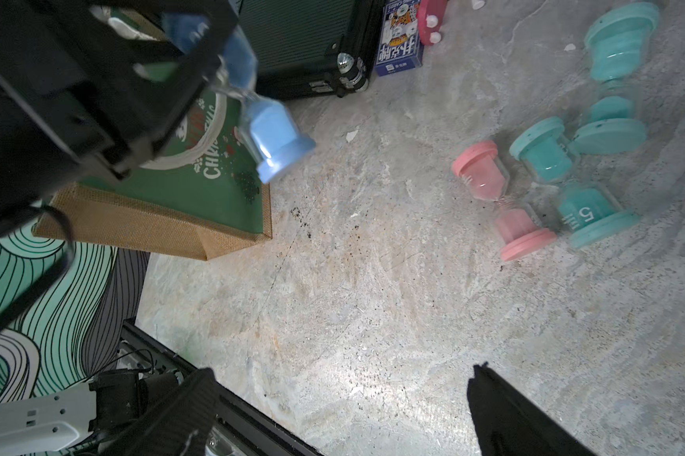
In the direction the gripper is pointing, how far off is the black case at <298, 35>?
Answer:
41.2 centimetres
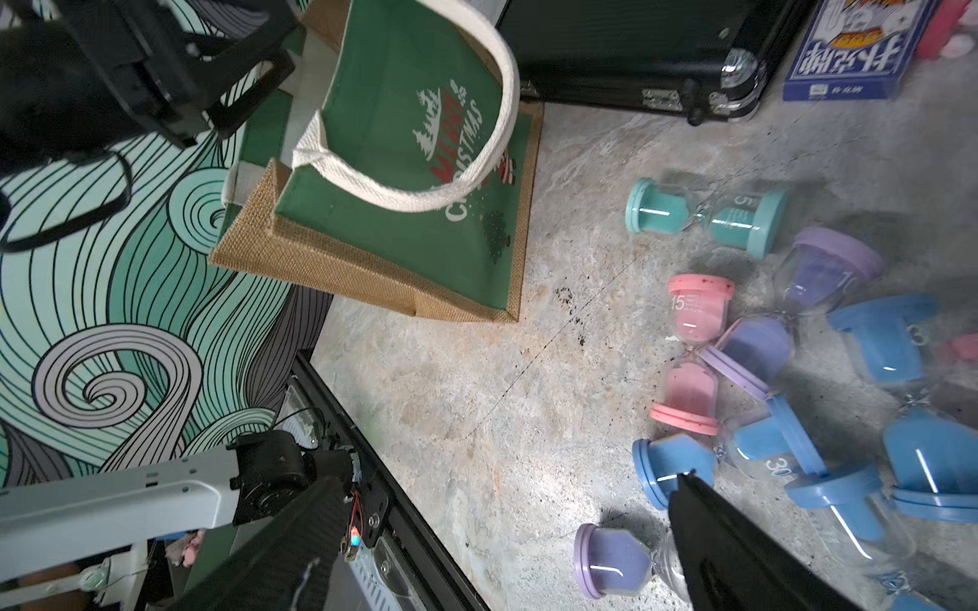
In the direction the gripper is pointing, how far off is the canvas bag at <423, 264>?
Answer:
21.4 centimetres
